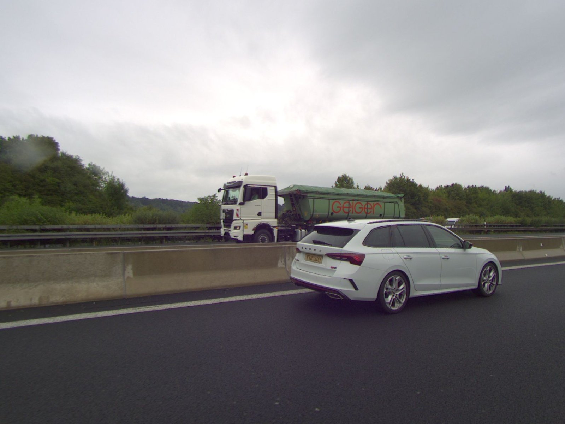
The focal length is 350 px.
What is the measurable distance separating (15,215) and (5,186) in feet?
78.1

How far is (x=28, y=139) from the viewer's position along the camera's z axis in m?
44.2

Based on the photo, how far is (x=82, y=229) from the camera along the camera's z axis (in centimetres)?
2008

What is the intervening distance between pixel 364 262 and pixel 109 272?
4484 millimetres

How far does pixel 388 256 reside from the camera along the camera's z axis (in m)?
5.53

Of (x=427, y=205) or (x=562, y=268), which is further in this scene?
(x=427, y=205)

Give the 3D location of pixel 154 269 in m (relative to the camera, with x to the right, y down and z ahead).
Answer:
(-2.46, 1.05, 6.64)

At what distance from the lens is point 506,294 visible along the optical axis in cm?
680

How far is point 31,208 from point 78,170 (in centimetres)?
3084

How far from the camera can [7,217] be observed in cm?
1797

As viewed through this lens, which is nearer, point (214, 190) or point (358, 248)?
point (358, 248)

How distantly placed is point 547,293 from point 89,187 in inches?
2063

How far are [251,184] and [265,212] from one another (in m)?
2.18

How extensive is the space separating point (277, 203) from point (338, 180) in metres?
56.2

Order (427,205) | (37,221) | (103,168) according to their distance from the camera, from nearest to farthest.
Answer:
(37,221)
(103,168)
(427,205)

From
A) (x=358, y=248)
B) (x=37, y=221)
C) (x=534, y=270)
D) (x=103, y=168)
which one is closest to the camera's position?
(x=358, y=248)

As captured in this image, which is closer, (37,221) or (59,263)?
(59,263)

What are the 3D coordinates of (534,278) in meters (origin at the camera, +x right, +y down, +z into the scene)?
(6.20, 1.57, 8.72)

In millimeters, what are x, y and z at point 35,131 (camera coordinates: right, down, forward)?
(-33785, -10482, 46799)

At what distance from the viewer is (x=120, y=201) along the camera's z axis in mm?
45092

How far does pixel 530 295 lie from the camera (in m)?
6.78

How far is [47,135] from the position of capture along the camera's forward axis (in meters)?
46.9

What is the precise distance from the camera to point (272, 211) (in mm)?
17708
